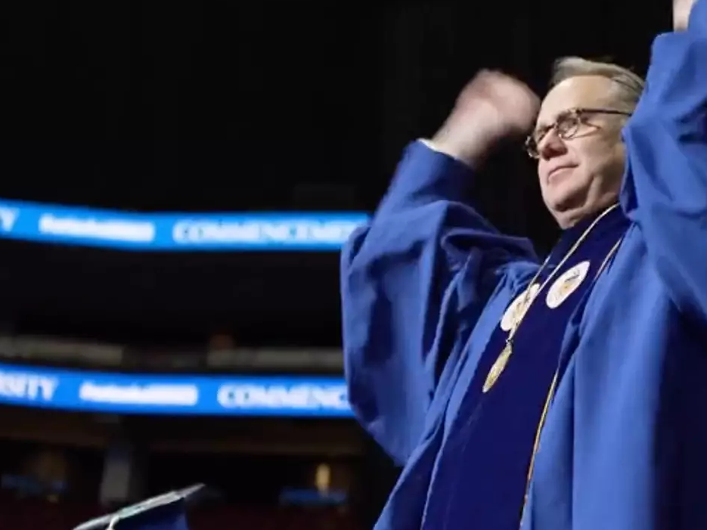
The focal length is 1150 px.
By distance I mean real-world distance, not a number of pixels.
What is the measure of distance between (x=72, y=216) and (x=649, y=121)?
9.54m

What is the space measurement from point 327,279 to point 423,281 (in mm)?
9003

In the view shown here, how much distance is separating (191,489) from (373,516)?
7.49 feet

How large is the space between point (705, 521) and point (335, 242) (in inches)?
348

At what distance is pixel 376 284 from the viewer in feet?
5.14

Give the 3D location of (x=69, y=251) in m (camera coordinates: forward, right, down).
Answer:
(10.39, -2.54, -0.12)

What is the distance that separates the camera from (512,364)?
125 cm

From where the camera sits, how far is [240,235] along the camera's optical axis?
1024cm

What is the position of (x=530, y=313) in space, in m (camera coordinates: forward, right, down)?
(1.31, 0.20, 0.06)

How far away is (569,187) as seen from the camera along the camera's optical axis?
133 cm

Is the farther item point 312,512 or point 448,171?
point 312,512

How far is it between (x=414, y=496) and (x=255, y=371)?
9.07 meters

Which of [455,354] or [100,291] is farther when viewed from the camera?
[100,291]

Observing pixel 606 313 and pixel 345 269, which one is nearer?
pixel 606 313

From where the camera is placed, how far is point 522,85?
1.63 m

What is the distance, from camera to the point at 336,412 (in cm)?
1008

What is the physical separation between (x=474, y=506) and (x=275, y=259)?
30.3 ft

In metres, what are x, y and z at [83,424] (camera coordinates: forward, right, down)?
(10.57, -2.46, 1.46)

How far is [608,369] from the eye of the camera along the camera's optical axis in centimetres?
106

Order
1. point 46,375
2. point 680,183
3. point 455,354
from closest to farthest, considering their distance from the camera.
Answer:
point 680,183, point 455,354, point 46,375

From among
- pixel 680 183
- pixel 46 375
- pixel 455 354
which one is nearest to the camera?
pixel 680 183

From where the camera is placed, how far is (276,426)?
410 inches

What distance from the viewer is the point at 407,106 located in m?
4.85
